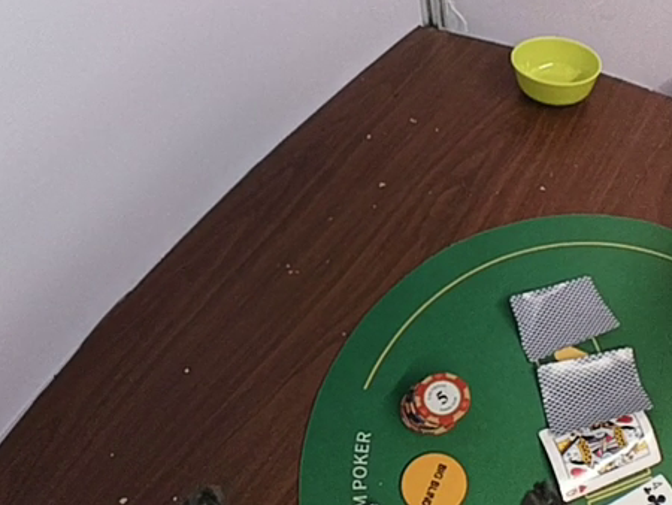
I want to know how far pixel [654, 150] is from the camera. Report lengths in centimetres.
I'd say 48.7 centimetres.
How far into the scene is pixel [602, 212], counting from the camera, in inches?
Its depth is about 17.9 inches.
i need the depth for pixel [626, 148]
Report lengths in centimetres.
It's roughly 49.9 centimetres from the lens.
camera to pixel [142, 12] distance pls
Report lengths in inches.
Close to 16.7 inches.
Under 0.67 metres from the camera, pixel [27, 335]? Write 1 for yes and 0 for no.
1
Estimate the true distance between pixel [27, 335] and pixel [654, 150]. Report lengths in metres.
Looks like 0.717 metres.
